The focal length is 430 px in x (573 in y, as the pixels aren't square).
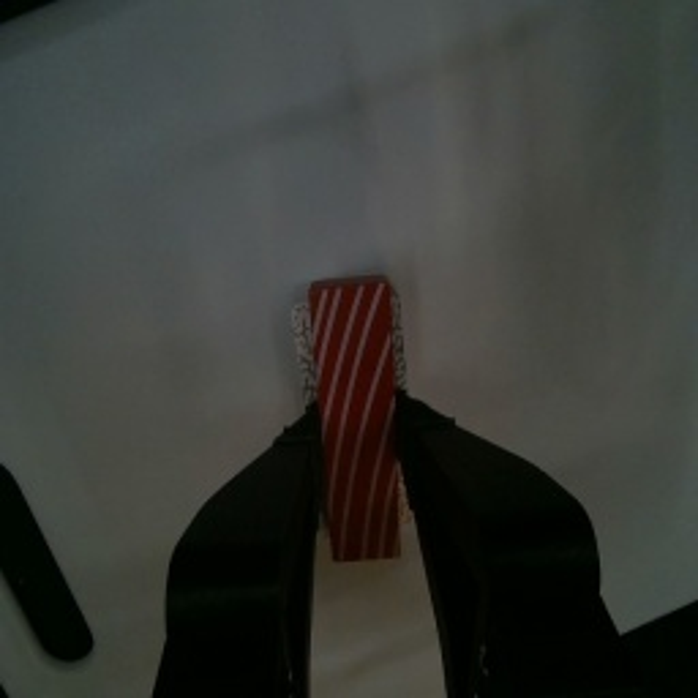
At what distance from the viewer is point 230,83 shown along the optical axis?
140 mm

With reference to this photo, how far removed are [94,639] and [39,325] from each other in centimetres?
10.8

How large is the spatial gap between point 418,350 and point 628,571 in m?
0.15

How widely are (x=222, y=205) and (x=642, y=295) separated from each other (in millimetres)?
171

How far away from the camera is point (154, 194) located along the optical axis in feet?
0.48

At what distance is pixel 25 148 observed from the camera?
0.454ft

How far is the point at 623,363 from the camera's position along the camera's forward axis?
0.598 ft

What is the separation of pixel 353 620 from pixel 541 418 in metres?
0.11

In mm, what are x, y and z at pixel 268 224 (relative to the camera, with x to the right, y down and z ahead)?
(-26, -34, 153)

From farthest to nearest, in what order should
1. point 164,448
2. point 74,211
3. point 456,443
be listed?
point 164,448
point 74,211
point 456,443

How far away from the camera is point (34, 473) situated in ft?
0.54

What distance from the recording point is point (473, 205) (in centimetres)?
15.9

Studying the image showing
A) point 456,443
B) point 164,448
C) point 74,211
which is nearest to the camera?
point 456,443

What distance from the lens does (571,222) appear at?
164mm

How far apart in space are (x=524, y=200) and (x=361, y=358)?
0.270ft

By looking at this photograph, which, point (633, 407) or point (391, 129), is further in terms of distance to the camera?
point (633, 407)

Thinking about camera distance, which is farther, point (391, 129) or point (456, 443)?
point (391, 129)

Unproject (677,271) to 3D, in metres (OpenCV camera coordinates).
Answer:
(0.139, -0.025, 0.174)

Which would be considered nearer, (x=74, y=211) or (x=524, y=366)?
(x=74, y=211)

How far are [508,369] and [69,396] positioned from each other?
0.17 m

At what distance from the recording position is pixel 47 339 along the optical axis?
0.15 metres

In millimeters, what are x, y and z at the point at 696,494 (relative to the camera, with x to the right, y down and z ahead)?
(172, 52, 204)

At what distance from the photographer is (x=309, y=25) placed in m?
0.14
